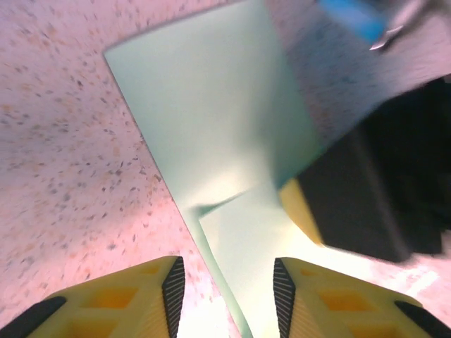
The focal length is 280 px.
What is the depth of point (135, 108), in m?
0.15
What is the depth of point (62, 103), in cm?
14.1
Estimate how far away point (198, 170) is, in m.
0.16
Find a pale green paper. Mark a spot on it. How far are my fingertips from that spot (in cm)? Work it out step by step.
Where the fingertips would meet: pixel (229, 269), depth ~ 9.3 cm
Pale green paper: pixel (207, 82), depth ~ 15.6 cm
Forward = object depth - fingertip depth = 15.6 - 9.3 = 6.3 cm
Right of the fingertips ~ -1.1 cm
Down from the fingertips ~ -8.3 cm
Total distance = sqrt(forward**2 + right**2 + down**2) = sqrt(6.3**2 + (-1.1)**2 + (-8.3)**2) = 10.5 cm
